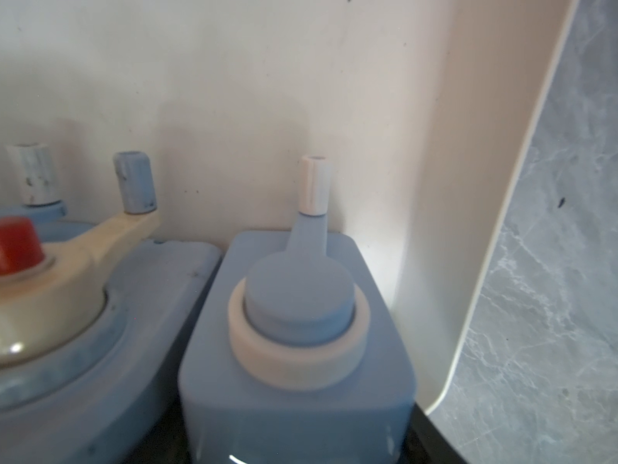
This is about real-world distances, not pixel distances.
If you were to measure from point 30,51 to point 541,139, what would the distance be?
8.10 inches

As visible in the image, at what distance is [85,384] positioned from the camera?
5.4cm

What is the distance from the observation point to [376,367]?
0.192ft

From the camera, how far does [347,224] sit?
12.3cm

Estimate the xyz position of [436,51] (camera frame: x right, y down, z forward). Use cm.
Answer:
(4.8, -6.3, 9.9)

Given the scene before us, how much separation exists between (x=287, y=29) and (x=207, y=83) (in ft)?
0.117

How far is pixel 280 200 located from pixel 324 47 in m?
0.059

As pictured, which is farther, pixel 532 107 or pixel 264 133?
pixel 264 133

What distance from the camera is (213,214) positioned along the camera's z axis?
0.119m

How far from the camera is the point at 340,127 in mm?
107

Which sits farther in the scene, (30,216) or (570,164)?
(570,164)

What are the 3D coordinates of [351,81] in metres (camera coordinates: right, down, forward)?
(0.016, -0.055, 0.101)

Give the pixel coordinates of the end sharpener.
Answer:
[296, 321]

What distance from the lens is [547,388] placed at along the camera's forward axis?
6.72 inches

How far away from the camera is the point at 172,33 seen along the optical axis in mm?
92

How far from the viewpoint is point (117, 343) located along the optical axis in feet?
0.201

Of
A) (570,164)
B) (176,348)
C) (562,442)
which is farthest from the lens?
(562,442)
